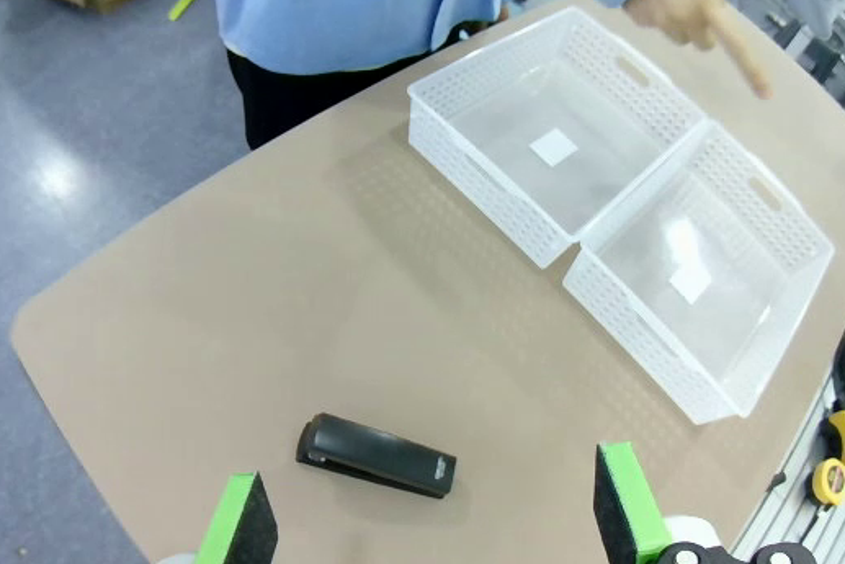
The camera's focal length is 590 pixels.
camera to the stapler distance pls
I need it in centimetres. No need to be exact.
41 cm
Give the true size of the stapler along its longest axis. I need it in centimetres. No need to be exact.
12 cm
